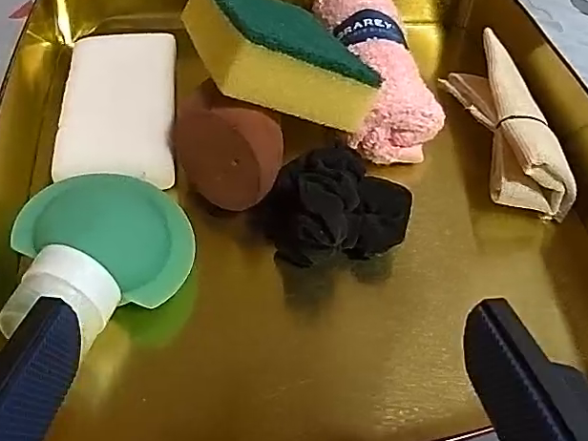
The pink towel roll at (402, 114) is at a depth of 27.0 cm.
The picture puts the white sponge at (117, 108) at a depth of 28.0 cm.
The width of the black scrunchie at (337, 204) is 5.6 cm.
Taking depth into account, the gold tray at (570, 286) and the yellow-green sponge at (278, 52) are 17.3 cm apart.
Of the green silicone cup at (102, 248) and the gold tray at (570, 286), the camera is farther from the gold tray.
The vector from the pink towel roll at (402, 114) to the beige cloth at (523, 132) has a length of 5.9 cm.
